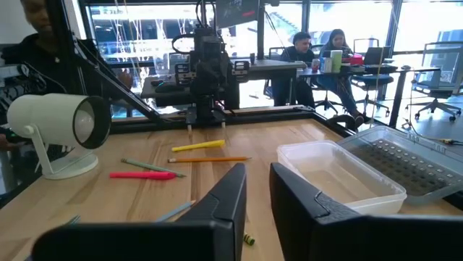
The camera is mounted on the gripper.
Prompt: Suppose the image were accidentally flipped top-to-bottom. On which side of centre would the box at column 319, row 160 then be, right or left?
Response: right

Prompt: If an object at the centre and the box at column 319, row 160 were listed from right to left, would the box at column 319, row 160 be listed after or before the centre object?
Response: before

